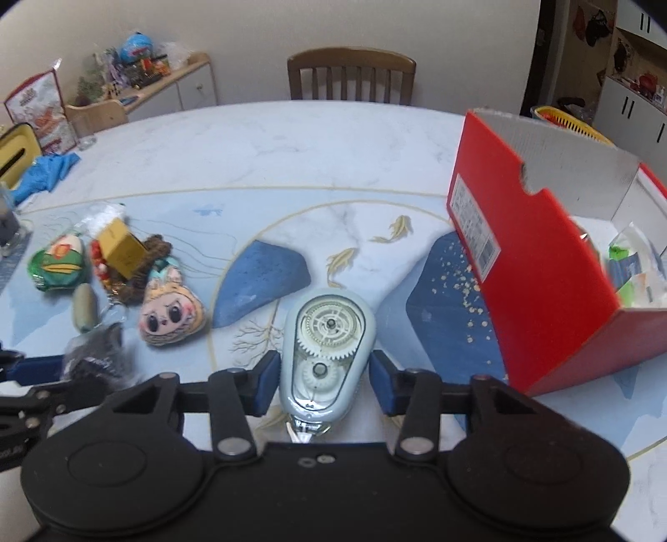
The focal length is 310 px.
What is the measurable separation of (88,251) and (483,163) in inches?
15.48

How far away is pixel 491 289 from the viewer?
215 mm

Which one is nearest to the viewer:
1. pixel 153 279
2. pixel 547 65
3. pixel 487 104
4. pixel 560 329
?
pixel 560 329

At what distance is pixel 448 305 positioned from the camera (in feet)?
0.74

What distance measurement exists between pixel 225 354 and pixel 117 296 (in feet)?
0.39

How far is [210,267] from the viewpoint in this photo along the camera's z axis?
0.25m

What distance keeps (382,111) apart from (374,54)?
637mm

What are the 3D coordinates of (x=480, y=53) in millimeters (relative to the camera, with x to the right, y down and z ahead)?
(598, -901, 846)

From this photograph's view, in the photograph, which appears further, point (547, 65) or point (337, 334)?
point (547, 65)

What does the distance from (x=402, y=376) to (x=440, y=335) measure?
4.76 inches

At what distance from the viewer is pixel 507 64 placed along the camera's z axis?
852mm

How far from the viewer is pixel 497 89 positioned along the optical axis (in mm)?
949

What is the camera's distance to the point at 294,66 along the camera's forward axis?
2.901 feet

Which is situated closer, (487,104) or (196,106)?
(196,106)

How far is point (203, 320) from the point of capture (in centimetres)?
20.4

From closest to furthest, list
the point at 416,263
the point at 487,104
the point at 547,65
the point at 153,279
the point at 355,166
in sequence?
the point at 153,279 < the point at 416,263 < the point at 355,166 < the point at 487,104 < the point at 547,65

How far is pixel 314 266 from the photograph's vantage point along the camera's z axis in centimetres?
25.2

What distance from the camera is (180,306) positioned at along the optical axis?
7.73 inches

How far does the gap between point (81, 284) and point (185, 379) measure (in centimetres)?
14.6

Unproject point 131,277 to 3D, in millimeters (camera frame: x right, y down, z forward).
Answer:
(-163, -6, 223)

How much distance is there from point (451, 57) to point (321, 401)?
1.29m

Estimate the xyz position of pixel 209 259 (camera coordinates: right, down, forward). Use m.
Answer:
(-0.103, -0.023, 0.261)

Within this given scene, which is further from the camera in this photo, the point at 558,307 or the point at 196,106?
the point at 196,106
